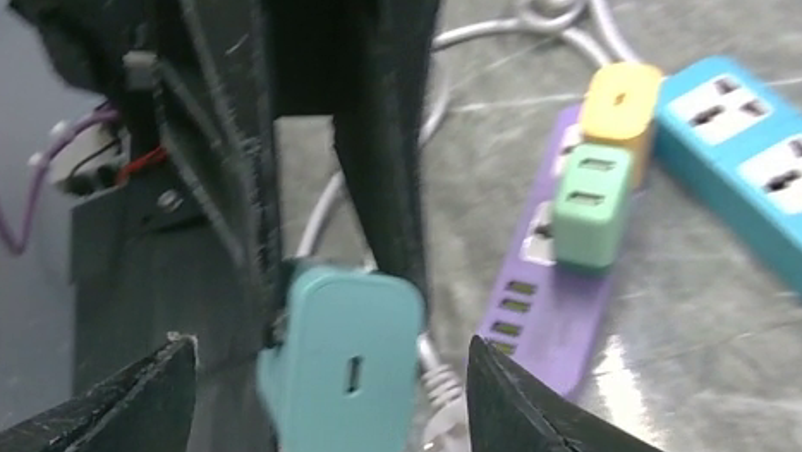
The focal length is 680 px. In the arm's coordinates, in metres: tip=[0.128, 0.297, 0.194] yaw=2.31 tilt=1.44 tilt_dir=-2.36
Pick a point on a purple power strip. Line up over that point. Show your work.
Purple power strip: at (546, 308)
Spot straight below the gripper: (326, 355)
Offset right in the image ≈ 0.048 m
Offset up in the image ≈ 0.084 m
Image right, in the arm's axes = (cos(yaw), sin(yaw)) = (cos(2.31), sin(2.31)) = (-0.674, 0.739)
Image up, in the arm's axes = (-sin(yaw), cos(yaw)) = (-0.739, -0.674)
Move = offset right · image right + offset up · image up = 0.048 · (-0.674, 0.739) + 0.084 · (-0.739, -0.674) = (-0.094, -0.021) m
Goal = tip + move = (0.128, 0.297) + (-0.094, -0.021) = (0.034, 0.276) m
Length of the move = √((-0.094)² + (-0.021)²) = 0.096 m
Already lined up (within 0.02 m)? 0.096 ≥ 0.02, so no
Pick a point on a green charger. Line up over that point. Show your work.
Green charger: at (591, 201)
Spot straight below the gripper: (326, 355)
Offset right in the image ≈ 0.072 m
Offset up in the image ≈ 0.106 m
Image right, in the arm's axes = (cos(yaw), sin(yaw)) = (cos(2.31), sin(2.31)) = (-0.674, 0.739)
Image up, in the arm's axes = (-sin(yaw), cos(yaw)) = (-0.739, -0.674)
Move = offset right · image right + offset up · image up = 0.072 · (-0.674, 0.739) + 0.106 · (-0.739, -0.674) = (-0.127, -0.018) m
Goal = tip + move = (0.128, 0.297) + (-0.127, -0.018) = (0.001, 0.279) m
Length of the move = √((-0.127)² + (-0.018)²) = 0.128 m
Already lined up (within 0.02 m)? 0.128 ≥ 0.02, so no
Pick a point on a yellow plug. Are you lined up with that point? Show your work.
Yellow plug: at (622, 95)
Spot straight below the gripper: (326, 355)
Offset right in the image ≈ 0.096 m
Offset up in the image ≈ 0.164 m
Image right, in the arm's axes = (cos(yaw), sin(yaw)) = (cos(2.31), sin(2.31)) = (-0.674, 0.739)
Image up, in the arm's axes = (-sin(yaw), cos(yaw)) = (-0.739, -0.674)
Move = offset right · image right + offset up · image up = 0.096 · (-0.674, 0.739) + 0.164 · (-0.739, -0.674) = (-0.186, -0.040) m
Goal = tip + move = (0.128, 0.297) + (-0.186, -0.040) = (-0.058, 0.257) m
Length of the move = √((-0.186)² + (-0.040)²) = 0.190 m
Lined up (within 0.02 m)? 0.190 ≥ 0.02, so no
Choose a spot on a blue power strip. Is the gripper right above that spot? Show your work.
Blue power strip: at (782, 181)
Spot straight below the gripper: (326, 355)
Offset right in the image ≈ 0.159 m
Offset up in the image ≈ 0.133 m
Image right, in the arm's axes = (cos(yaw), sin(yaw)) = (cos(2.31), sin(2.31)) = (-0.674, 0.739)
Image up, in the arm's axes = (-sin(yaw), cos(yaw)) = (-0.739, -0.674)
Move = offset right · image right + offset up · image up = 0.159 · (-0.674, 0.739) + 0.133 · (-0.739, -0.674) = (-0.205, 0.028) m
Goal = tip + move = (0.128, 0.297) + (-0.205, 0.028) = (-0.077, 0.325) m
Length of the move = √((-0.205)² + 0.028²) = 0.207 m
Lined up (within 0.02 m)? 0.207 ≥ 0.02, so no
